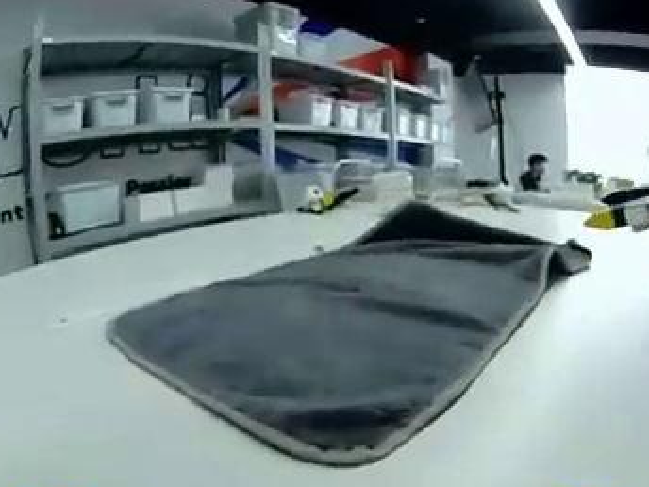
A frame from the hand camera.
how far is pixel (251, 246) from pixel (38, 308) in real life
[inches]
About 16.1 in
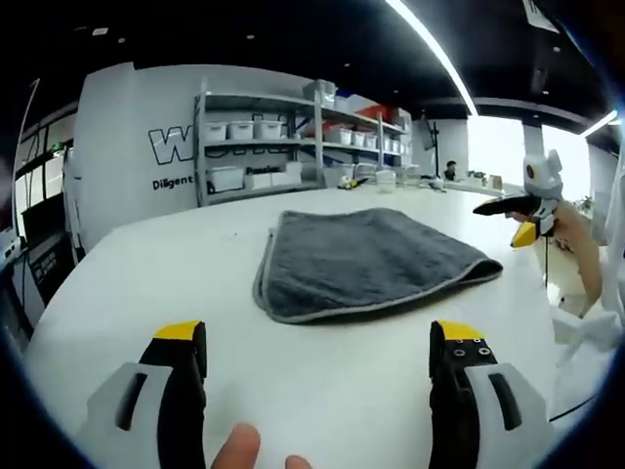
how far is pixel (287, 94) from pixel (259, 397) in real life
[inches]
About 140.4 in
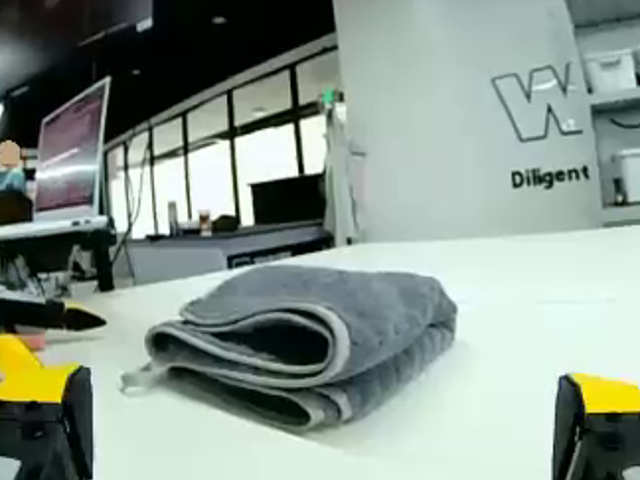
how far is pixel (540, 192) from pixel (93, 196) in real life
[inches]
About 97.6 in
